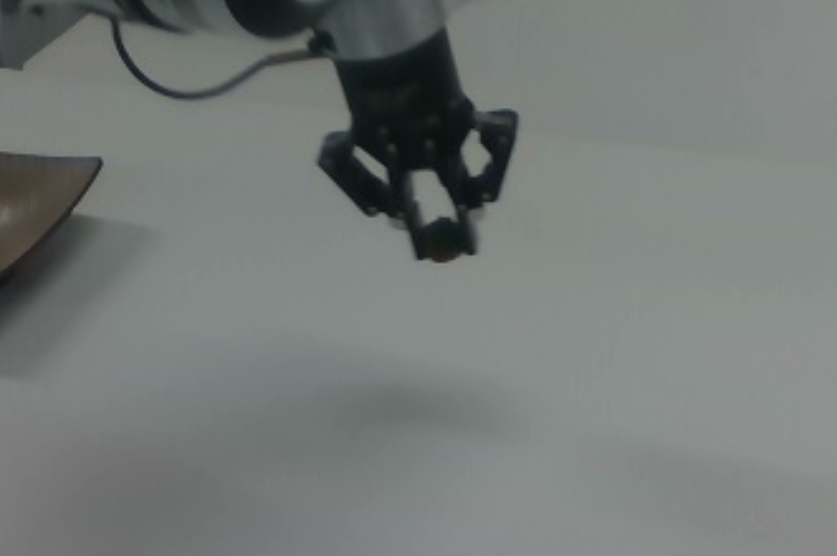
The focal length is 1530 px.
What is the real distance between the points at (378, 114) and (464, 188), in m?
0.091
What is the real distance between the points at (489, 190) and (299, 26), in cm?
22.3
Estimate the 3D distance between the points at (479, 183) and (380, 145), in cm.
7.3
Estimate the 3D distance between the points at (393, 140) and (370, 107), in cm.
4.4
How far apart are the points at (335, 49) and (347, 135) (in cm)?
9.5
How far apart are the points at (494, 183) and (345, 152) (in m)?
0.101
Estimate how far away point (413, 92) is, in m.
0.945
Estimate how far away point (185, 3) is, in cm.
83.1
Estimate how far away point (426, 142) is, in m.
0.983
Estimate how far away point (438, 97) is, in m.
0.956
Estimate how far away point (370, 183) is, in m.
1.044
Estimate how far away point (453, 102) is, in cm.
96.9
